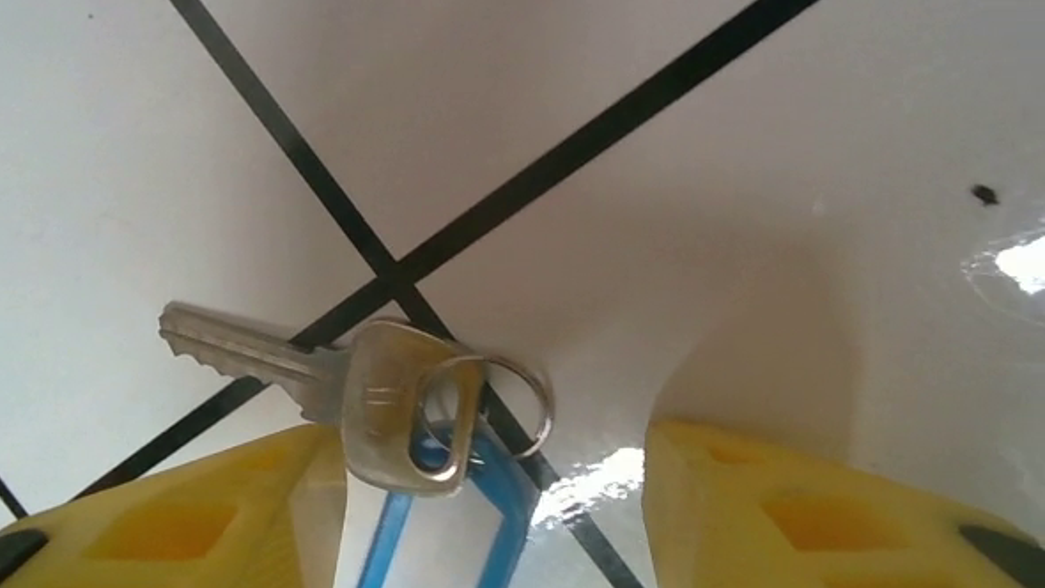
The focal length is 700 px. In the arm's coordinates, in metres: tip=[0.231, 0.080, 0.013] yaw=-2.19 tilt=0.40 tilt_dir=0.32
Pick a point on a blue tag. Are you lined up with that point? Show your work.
Blue tag: pixel (500, 479)
Where the gripper would land: (500, 443)
Offset right in the picture ≈ 0.000 m
Offset up in the picture ≈ -0.005 m
Picture right, in the arm's axes = (cos(yaw), sin(yaw)) = (cos(-2.19), sin(-2.19)) = (-0.580, -0.814)
Picture up, in the arm's axes = (-sin(yaw), cos(yaw)) = (0.814, -0.580)
Move = offset right × picture right + offset up × picture up = 0.000 × (-0.580, -0.814) + (-0.005) × (0.814, -0.580) = (-0.004, 0.003) m
Target = tip + move = (0.231, 0.080) + (-0.004, 0.003) = (0.227, 0.083) m
Length of the move = √((-0.004)² + 0.003²) = 0.005 m
Lined up (within 0.02 m)? 0.005 < 0.02, so yes
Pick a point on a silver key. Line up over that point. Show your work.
Silver key: pixel (362, 386)
Where the gripper would land: (500, 443)
Offset right in the picture ≈ -0.019 m
Offset up in the picture ≈ 0.007 m
Picture right, in the arm's axes = (cos(yaw), sin(yaw)) = (cos(-2.19), sin(-2.19)) = (-0.580, -0.814)
Picture up, in the arm's axes = (-sin(yaw), cos(yaw)) = (0.814, -0.580)
Move = offset right × picture right + offset up × picture up = -0.019 × (-0.580, -0.814) + 0.007 × (0.814, -0.580) = (0.017, 0.011) m
Target = tip + move = (0.231, 0.080) + (0.017, 0.011) = (0.248, 0.091) m
Length of the move = √(0.017² + 0.011²) = 0.02025 m
Lined up to begin with (within 0.02 m)? 0.02025 ≥ 0.02, so no
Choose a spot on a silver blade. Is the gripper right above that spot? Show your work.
Silver blade: pixel (216, 340)
Where the gripper would land: (500, 443)
Offset right in the picture ≈ -0.045 m
Offset up in the picture ≈ 0.010 m
Picture right, in the arm's axes = (cos(yaw), sin(yaw)) = (cos(-2.19), sin(-2.19)) = (-0.580, -0.814)
Picture up, in the arm's axes = (-sin(yaw), cos(yaw)) = (0.814, -0.580)
Move = offset right × picture right + offset up × picture up = -0.045 × (-0.580, -0.814) + 0.010 × (0.814, -0.580) = (0.034, 0.031) m
Target = tip + move = (0.231, 0.080) + (0.034, 0.031) = (0.265, 0.111) m
Length of the move = √(0.034² + 0.031²) = 0.046 m
Lined up (within 0.02 m)? 0.046 ≥ 0.02, so no
